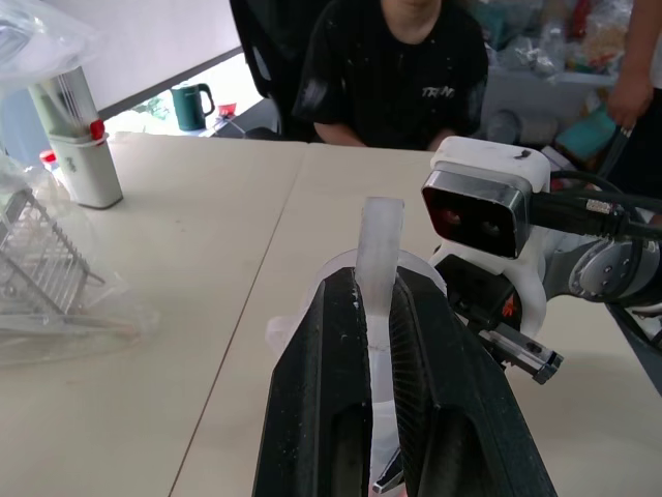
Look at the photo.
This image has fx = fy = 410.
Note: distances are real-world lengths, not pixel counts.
A straight line from the spot at <129, 107> to the spot at <1, 290> would be 98.9 cm long.
The spot at <77, 244> sits deeper in the scene than the spot at <1, 290>, by 8.3 cm.
From the viewpoint of this photo, the spot at <129, 107> is 112.6 cm away.
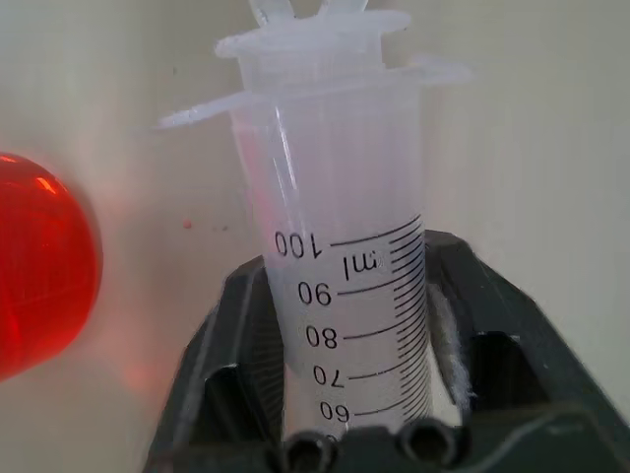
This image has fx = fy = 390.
A straight line from the spot at <387, 258> to the spot at <527, 307> would be 2.5 cm long.
The spot at <89, 124> sits deeper in the scene than the spot at <527, 307>, by 5.7 cm.
From the viewpoint of this photo, the spot at <387, 258> is 7.3 cm away.
